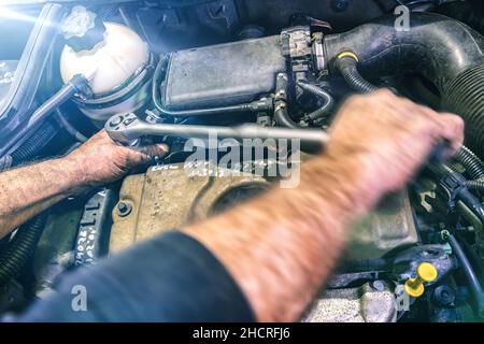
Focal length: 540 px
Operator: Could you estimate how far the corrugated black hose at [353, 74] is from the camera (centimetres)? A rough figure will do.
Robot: roughly 82 cm
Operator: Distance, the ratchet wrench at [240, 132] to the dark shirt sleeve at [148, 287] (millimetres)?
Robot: roughly 337 mm
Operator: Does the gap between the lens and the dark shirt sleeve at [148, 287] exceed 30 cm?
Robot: yep
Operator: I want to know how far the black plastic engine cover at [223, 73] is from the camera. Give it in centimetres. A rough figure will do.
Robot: roughly 88 cm
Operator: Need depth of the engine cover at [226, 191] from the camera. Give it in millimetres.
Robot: roughly 819 mm
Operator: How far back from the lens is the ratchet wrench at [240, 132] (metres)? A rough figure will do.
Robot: roughly 0.79 m
